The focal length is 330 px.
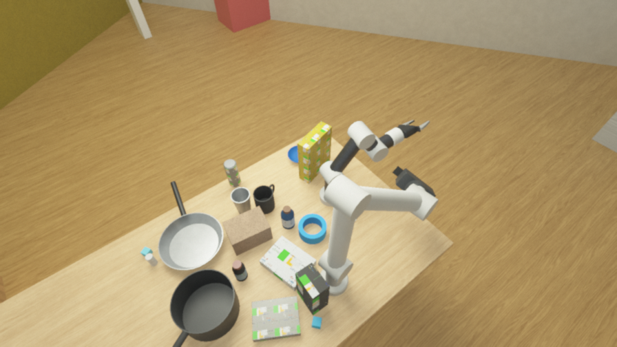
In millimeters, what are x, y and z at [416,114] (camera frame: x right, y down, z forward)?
(901, -492, 2798)

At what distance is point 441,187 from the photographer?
7.613 ft

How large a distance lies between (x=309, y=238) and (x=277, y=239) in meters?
0.14

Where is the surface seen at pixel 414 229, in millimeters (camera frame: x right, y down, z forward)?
(418, 222, 1325)

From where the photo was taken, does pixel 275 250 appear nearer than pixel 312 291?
No

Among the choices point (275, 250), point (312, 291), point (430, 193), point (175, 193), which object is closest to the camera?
point (312, 291)

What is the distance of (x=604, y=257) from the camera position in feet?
6.51

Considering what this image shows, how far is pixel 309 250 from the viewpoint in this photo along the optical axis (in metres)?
1.27

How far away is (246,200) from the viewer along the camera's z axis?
1294 millimetres

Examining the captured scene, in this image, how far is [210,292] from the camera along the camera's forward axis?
117.5cm

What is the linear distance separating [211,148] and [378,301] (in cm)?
185.3

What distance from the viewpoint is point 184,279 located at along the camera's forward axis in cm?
109.3

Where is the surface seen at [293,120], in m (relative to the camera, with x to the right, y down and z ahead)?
(-0.123, -0.436, 2.770)

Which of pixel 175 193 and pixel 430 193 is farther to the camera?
pixel 175 193

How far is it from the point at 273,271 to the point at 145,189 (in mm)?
1556

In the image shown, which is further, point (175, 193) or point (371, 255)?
point (175, 193)

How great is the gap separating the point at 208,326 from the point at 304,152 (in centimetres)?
70.2

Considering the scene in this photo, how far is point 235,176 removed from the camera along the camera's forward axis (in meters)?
1.41

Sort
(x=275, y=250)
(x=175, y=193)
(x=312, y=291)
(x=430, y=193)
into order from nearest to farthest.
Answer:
(x=312, y=291) → (x=430, y=193) → (x=275, y=250) → (x=175, y=193)

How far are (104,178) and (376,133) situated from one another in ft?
6.75

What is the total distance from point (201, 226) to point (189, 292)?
275 millimetres

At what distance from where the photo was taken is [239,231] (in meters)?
1.23

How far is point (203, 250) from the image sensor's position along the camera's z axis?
127.5 centimetres
